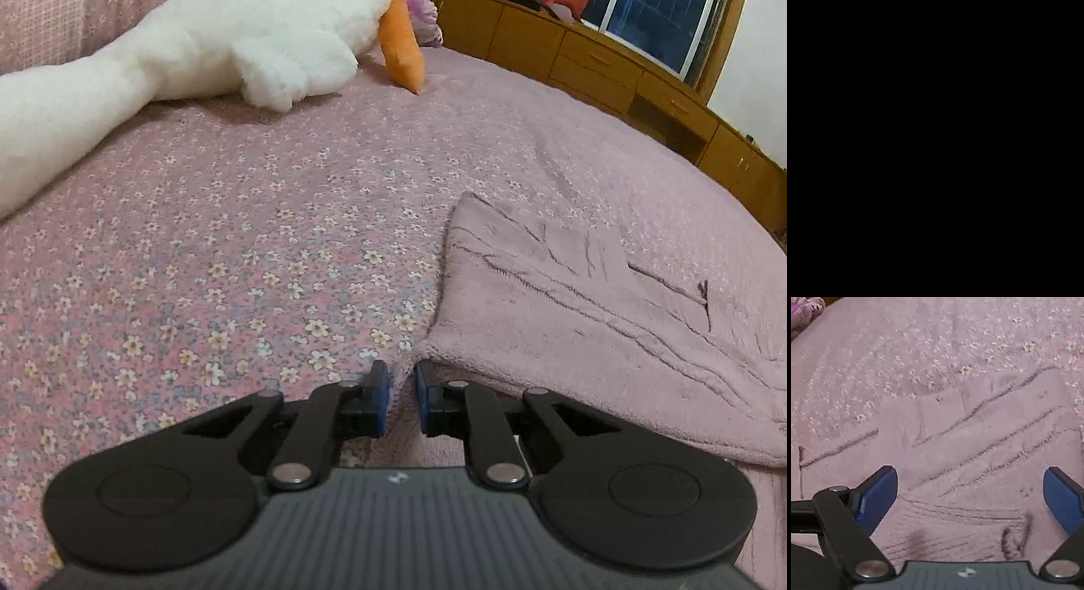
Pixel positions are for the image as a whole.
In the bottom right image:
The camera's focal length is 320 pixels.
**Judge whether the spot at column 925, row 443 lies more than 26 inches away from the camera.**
No.

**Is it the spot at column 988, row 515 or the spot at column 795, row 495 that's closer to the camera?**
The spot at column 988, row 515.

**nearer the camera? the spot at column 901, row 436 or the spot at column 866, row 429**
The spot at column 901, row 436.

